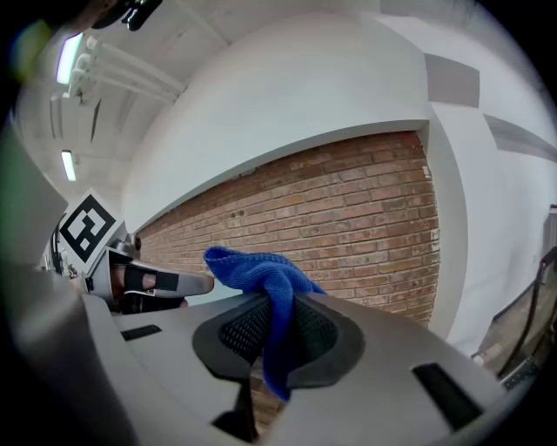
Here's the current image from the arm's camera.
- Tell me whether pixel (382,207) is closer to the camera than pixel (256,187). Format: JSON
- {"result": true}
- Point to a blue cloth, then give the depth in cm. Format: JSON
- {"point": [260, 270], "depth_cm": 9.8}
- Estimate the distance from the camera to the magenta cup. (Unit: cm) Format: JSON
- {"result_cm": null}
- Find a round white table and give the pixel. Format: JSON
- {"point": null}
